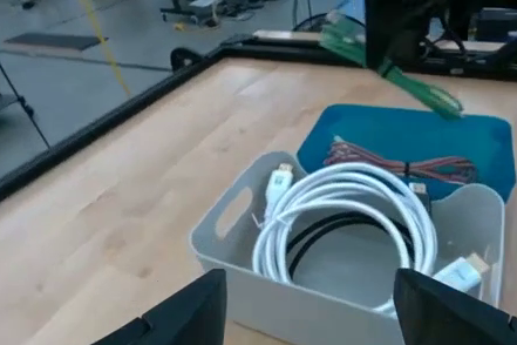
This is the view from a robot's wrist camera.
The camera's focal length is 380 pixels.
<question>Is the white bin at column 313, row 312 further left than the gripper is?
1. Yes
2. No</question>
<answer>2.</answer>
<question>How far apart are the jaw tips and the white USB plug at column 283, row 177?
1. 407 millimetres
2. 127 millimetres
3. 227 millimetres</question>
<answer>3.</answer>
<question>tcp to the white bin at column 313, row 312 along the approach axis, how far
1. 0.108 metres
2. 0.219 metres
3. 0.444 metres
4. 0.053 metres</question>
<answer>1.</answer>
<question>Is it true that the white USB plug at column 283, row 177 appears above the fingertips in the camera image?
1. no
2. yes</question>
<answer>2.</answer>
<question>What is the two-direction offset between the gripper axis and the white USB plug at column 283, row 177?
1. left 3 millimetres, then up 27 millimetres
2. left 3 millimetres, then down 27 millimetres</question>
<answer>2.</answer>
